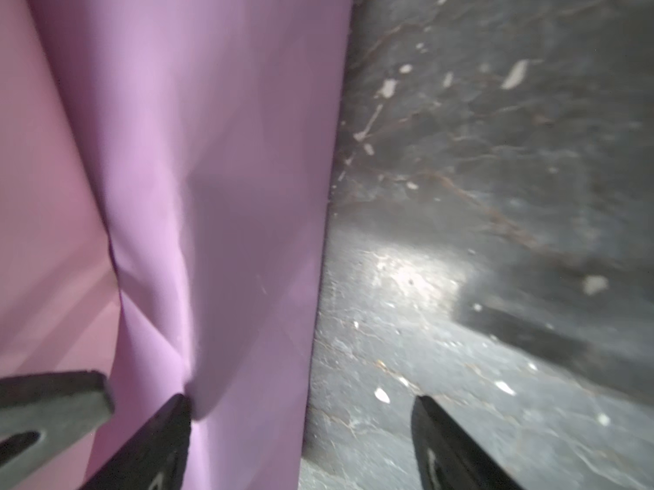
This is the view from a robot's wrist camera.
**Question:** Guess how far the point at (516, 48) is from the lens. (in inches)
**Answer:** 3.4 in.

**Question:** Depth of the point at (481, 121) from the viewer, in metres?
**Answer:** 0.095 m.

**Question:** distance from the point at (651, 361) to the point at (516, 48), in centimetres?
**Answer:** 9.2 cm.

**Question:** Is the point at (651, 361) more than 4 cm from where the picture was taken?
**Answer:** Yes.

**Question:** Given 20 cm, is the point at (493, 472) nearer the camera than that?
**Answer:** Yes.

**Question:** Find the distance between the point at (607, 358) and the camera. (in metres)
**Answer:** 0.098 m.

